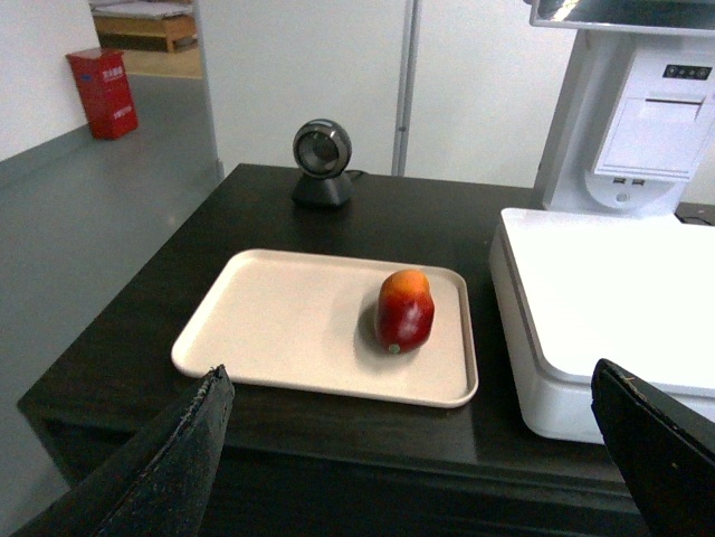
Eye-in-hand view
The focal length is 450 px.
[request] The spot at column 675, row 490 from the spot at column 286, row 284, distance? In m, please.
[reply] 0.506
[request] What's the camera depth reading for the spot at column 413, row 257? In m, please.
[reply] 0.625
[request] How far is the spot at column 489, row 371 from where the picture was taken? In m, please.
[reply] 0.453
